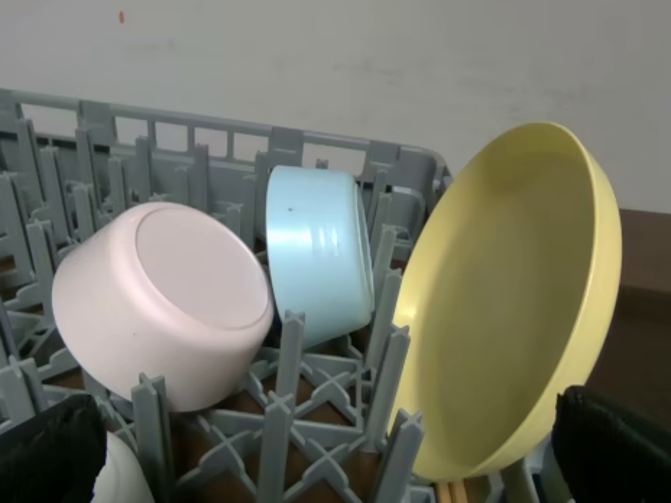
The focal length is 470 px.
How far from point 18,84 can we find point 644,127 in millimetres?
773

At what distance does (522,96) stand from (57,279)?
546 mm

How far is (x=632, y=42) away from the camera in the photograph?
0.554 metres

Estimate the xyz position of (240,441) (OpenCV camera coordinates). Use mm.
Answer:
(-51, 103, 252)

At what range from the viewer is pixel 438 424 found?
26.0 centimetres

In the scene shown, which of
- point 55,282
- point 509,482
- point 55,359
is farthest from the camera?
point 55,359

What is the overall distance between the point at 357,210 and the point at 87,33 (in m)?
0.433

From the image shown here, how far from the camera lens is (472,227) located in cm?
30.2

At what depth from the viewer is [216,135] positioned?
48.2 cm

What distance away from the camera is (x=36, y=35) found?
513 mm

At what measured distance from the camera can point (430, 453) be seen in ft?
0.784

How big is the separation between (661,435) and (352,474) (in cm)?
21.4

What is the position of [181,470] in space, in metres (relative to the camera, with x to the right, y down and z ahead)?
(-0.082, 0.117, 0.246)

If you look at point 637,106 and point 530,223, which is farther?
point 637,106

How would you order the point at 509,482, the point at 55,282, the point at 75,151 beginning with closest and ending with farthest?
the point at 509,482 < the point at 55,282 < the point at 75,151

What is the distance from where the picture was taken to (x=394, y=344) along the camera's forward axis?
0.773ft

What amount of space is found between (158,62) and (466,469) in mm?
524

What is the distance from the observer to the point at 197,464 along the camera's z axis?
0.250m

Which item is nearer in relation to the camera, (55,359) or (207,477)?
(207,477)

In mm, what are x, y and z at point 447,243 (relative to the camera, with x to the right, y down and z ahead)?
(75, -5, 318)

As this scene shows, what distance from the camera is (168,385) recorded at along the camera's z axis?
0.221 meters

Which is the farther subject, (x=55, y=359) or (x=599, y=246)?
(x=55, y=359)

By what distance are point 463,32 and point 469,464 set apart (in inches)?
19.15
